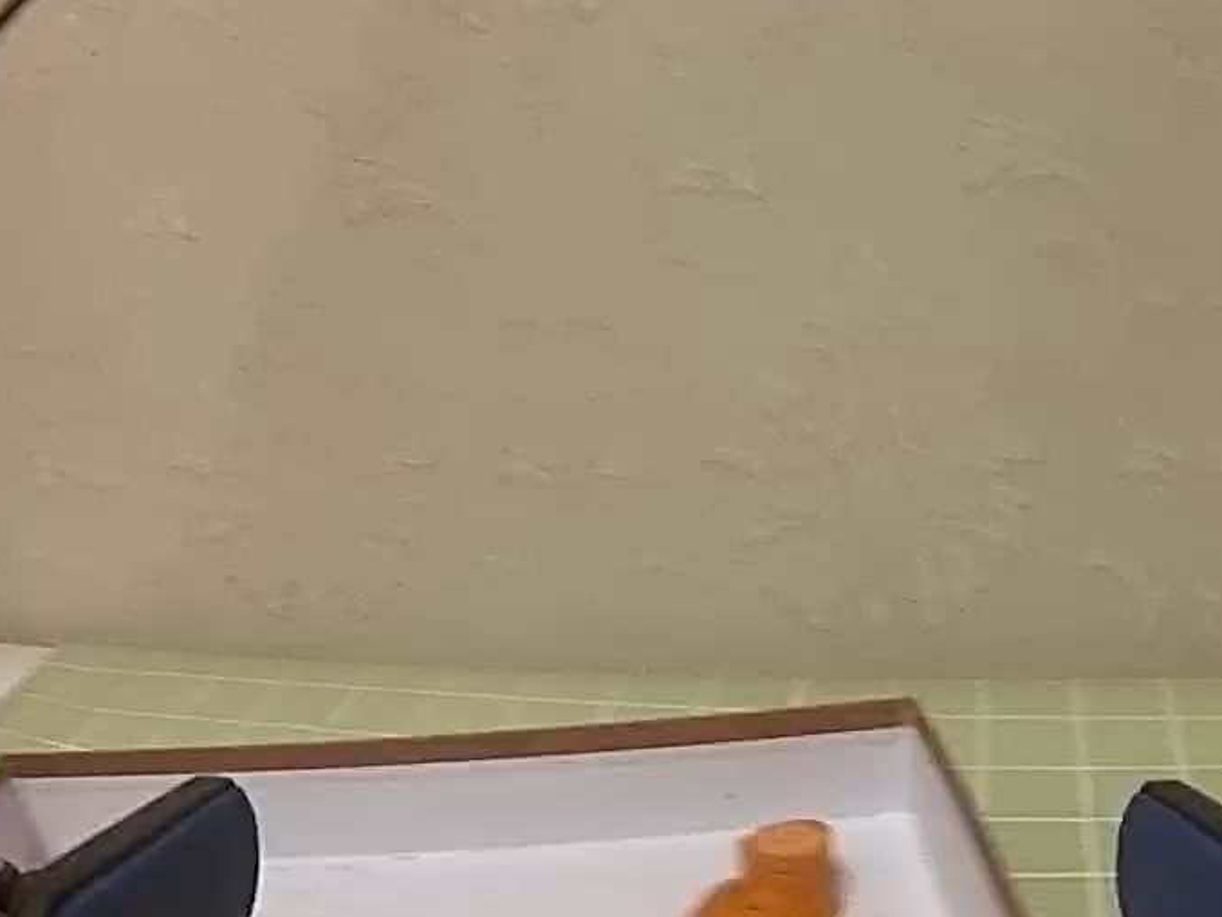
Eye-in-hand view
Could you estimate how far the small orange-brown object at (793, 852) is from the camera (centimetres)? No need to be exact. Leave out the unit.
39

